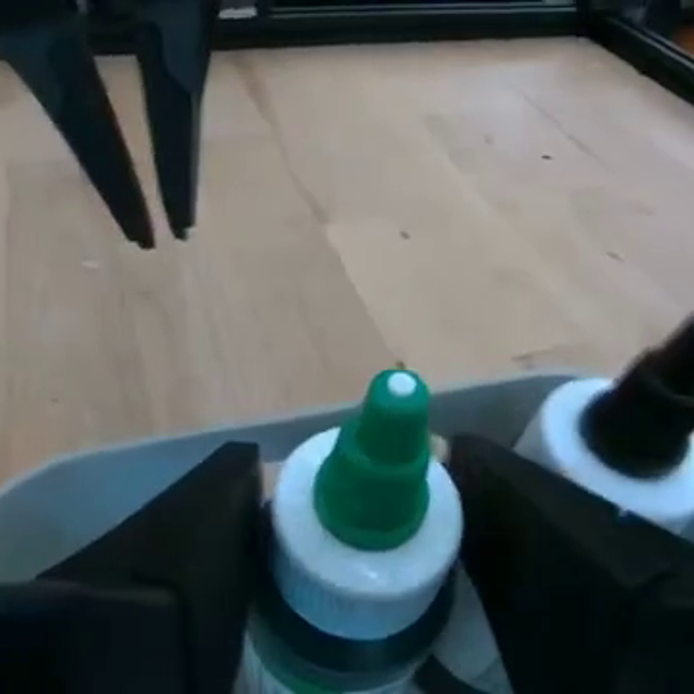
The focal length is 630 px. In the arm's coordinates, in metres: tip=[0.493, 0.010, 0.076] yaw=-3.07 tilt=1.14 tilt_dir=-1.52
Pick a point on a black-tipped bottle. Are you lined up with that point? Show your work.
Black-tipped bottle: pixel (642, 417)
Going straight down, the gripper lands at: (323, 637)
Gap right in the image ≈ 0.038 m
Gap up in the image ≈ -0.009 m (measured parallel to the ground, though from here the point appears above the landing spot)
Image right, in the arm's axes = (cos(yaw), sin(yaw)) = (cos(-3.07), sin(-3.07)) = (-0.997, -0.072)
Image up, in the arm's axes = (-sin(yaw), cos(yaw)) = (0.072, -0.997)
Move = gap right · image right + gap up · image up = 0.038 · (-0.997, -0.072) + (-0.009) · (0.072, -0.997) = (-0.039, 0.006) m
Target = tip + move = (0.493, 0.010) + (-0.039, 0.006) = (0.454, 0.016) m
Length of the move = √((-0.039)² + 0.006²) = 0.039 m
Lined up (within 0.02 m)? 0.039 ≥ 0.02, so no
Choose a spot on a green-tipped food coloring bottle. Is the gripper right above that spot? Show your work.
Green-tipped food coloring bottle: pixel (382, 480)
Going straight down, the gripper lands at: (323, 637)
Gap right in the image ≈ -0.002 m
Gap up in the image ≈ -0.023 m (measured parallel to the ground, though from here the point appears above the landing spot)
Image right, in the arm's axes = (cos(yaw), sin(yaw)) = (cos(-3.07), sin(-3.07)) = (-0.997, -0.072)
Image up, in the arm's axes = (-sin(yaw), cos(yaw)) = (0.072, -0.997)
Move = gap right · image right + gap up · image up = -0.002 · (-0.997, -0.072) + (-0.023) · (0.072, -0.997) = (0.000, 0.023) m
Target = tip + move = (0.493, 0.010) + (0.000, 0.023) = (0.493, 0.033) m
Length of the move = √(0.000² + 0.023²) = 0.023 m
Lined up (within 0.02 m)? 0.023 ≥ 0.02, so no
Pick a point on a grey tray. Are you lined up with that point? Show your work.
Grey tray: pixel (122, 473)
Going straight down, the gripper lands at: (323, 637)
Gap right in the image ≈ -0.042 m
Gap up in the image ≈ 0.001 m
Image right, in the arm's axes = (cos(yaw), sin(yaw)) = (cos(-3.07), sin(-3.07)) = (-0.997, -0.072)
Image up, in the arm's axes = (-sin(yaw), cos(yaw)) = (0.072, -0.997)
Move = gap right · image right + gap up · image up = -0.042 · (-0.997, -0.072) + 0.001 · (0.072, -0.997) = (0.042, 0.002) m
Target = tip + move = (0.493, 0.010) + (0.042, 0.002) = (0.535, 0.012) m
Length of the move = √(0.042² + 0.002²) = 0.042 m
Lined up (within 0.02 m)? 0.042 ≥ 0.02, so no
